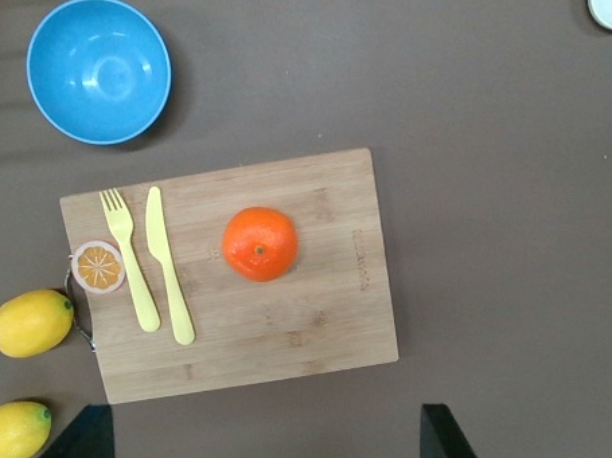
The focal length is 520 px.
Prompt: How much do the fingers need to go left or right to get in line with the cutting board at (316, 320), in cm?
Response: 2.6 right

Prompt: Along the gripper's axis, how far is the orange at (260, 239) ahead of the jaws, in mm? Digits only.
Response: 336

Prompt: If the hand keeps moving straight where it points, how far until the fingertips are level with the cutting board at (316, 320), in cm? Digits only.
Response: 39.8

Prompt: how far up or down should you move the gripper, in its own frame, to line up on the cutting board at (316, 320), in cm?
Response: 8.3 down

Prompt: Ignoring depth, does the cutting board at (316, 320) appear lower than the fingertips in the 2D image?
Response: no

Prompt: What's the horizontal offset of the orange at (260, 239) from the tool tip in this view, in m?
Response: 0.030 left

